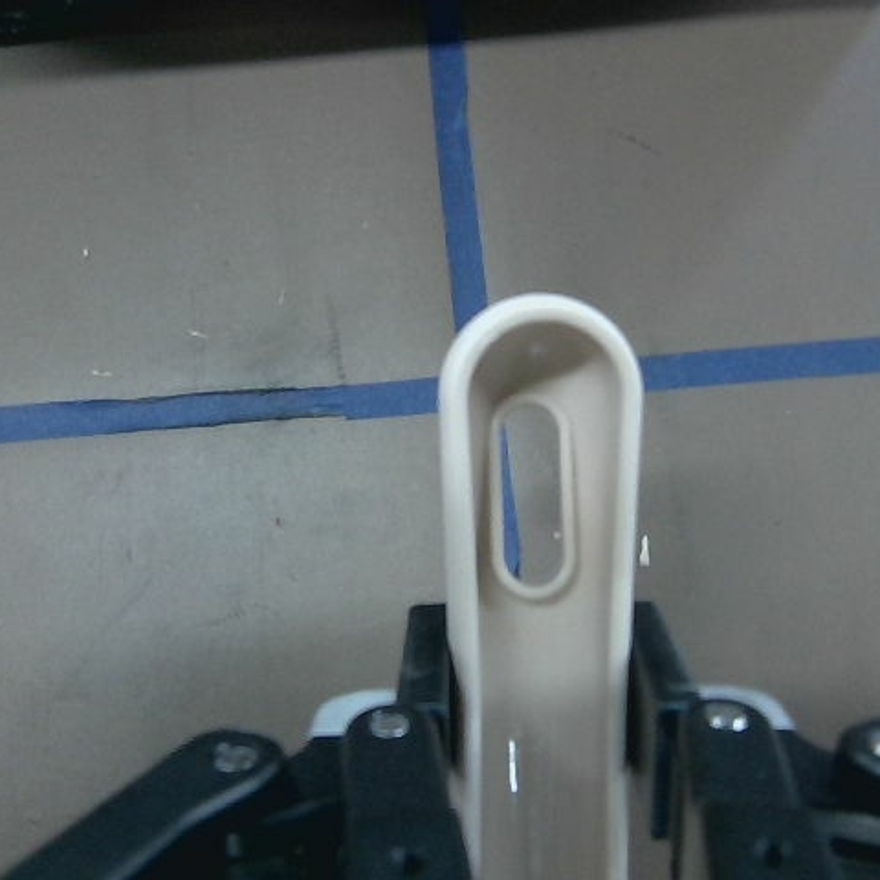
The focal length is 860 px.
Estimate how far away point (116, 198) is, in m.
0.24
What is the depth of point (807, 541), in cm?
22.9
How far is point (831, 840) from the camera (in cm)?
9.1
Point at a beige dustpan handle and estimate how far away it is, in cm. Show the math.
Location: (539, 649)
Edges: (448, 586), (631, 586)
Size in pixels = 631 - 448 = 183 px
Actual size ≈ 3.1 cm
Distance = focal length * actual size / size in pixels = 860 * 3.1 / 183 = 14.6 cm
